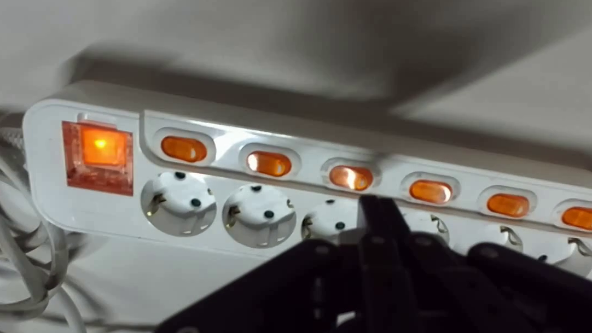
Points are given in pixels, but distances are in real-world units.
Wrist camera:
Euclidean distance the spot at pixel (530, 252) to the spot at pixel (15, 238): 32 centimeters
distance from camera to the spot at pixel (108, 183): 20 centimeters
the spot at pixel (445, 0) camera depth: 20 centimeters
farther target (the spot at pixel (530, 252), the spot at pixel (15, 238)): The spot at pixel (15, 238)
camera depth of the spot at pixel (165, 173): 21 centimeters
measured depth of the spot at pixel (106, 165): 20 centimeters
